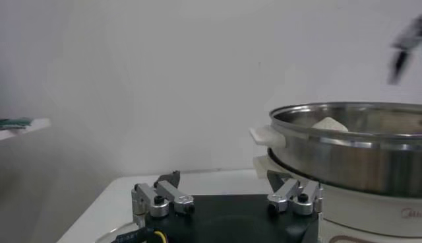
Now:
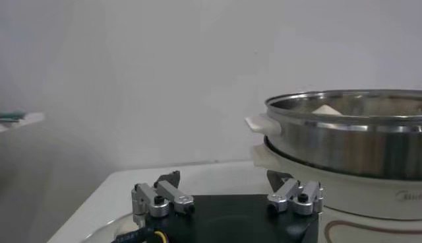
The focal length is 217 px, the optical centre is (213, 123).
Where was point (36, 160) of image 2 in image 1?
[40, 165]
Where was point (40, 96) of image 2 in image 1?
[46, 101]
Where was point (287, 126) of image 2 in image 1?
[291, 139]
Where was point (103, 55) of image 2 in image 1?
[109, 62]
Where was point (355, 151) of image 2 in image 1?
[358, 167]
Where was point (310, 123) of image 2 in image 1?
[314, 137]
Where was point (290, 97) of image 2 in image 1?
[294, 108]
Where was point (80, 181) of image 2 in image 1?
[83, 187]
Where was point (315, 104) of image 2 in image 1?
[319, 116]
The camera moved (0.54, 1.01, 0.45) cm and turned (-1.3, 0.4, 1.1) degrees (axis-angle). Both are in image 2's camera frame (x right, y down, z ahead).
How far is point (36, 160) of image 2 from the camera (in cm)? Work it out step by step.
Match in image 1: (40, 165)
Lens distortion: small
Corrected for the turn = (40, 165) rotated by (1.3, -0.4, -1.1) degrees = (39, 163)
Parallax in x = 39 - 36 = 3 px, too small to triangulate
Estimated depth ~ 65.1 cm
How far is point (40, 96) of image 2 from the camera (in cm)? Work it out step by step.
Match in image 1: (46, 101)
Lens distortion: small
Corrected for the turn = (46, 101) rotated by (1.3, -0.4, -1.1) degrees = (43, 99)
Parallax in x = 43 - 40 = 3 px, too small to triangulate
Estimated depth ~ 60.6 cm
